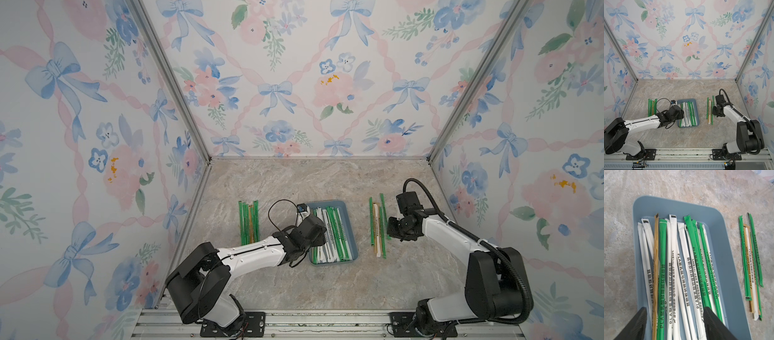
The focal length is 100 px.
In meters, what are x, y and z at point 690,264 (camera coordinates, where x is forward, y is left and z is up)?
(0.186, -0.002, -0.017)

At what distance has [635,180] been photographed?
180mm

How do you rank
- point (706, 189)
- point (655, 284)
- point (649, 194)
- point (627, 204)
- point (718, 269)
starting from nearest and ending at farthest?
point (655, 284), point (627, 204), point (649, 194), point (718, 269), point (706, 189)

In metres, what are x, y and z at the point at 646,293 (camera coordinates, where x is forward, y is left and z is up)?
(0.144, 0.068, -0.058)

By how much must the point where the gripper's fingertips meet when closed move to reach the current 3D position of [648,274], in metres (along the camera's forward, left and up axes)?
(0.055, 0.054, 0.022)

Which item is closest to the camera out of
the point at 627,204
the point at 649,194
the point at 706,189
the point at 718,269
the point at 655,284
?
the point at 655,284

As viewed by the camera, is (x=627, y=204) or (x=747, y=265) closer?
(x=627, y=204)

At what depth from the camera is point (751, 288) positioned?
0.270m

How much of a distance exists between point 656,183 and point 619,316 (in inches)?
9.60

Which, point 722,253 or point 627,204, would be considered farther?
point 722,253

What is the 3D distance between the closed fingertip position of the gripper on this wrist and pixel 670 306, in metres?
0.059

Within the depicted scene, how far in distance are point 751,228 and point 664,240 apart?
312 millimetres

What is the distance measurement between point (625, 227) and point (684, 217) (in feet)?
0.376

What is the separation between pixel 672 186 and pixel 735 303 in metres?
0.276

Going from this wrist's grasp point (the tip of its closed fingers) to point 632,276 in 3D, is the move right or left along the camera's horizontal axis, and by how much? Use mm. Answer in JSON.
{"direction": "left", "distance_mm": 77}

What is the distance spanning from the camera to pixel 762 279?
0.307 metres

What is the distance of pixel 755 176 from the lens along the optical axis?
469mm

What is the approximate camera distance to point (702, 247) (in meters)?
0.214

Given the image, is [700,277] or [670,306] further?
[700,277]

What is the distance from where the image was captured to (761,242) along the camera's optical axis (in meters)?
0.355

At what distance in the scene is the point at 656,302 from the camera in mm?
138

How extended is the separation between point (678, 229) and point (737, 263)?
0.178m

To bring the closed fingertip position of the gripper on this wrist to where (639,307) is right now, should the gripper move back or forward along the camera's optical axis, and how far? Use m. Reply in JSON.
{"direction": "forward", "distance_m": 0.032}

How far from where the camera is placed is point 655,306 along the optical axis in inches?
5.25

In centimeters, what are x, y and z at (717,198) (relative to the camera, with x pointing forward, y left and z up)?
(30.0, -8.4, 15.7)

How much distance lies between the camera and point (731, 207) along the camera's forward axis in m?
0.322

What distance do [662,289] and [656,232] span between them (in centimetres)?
8.9
